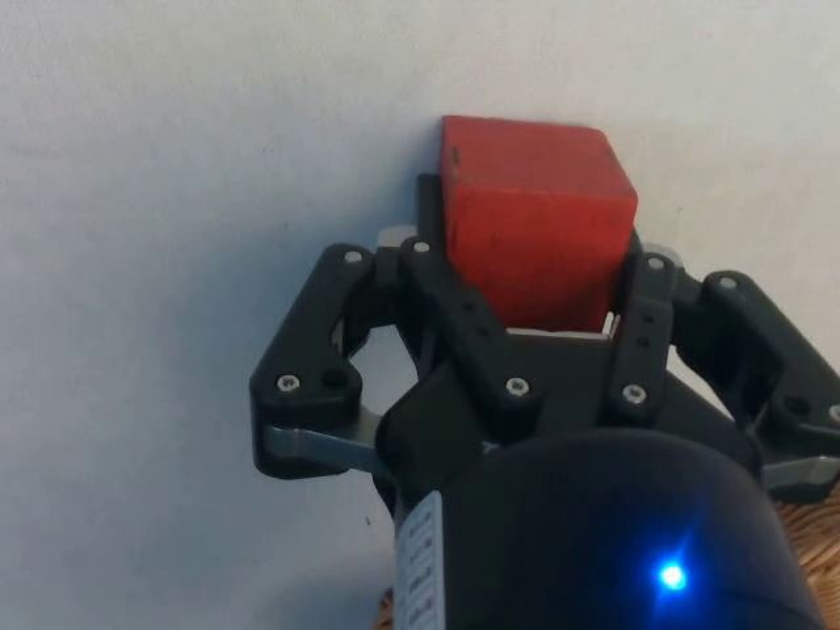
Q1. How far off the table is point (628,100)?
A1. 0 mm

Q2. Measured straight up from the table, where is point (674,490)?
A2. 158 mm

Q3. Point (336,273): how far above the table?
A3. 68 mm

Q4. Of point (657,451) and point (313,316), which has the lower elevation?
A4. Point (313,316)

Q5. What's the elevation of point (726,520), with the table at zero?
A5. 162 mm

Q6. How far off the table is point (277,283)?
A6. 0 mm

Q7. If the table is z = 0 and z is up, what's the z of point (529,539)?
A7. 162 mm

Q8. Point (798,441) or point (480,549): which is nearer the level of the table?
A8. Point (798,441)

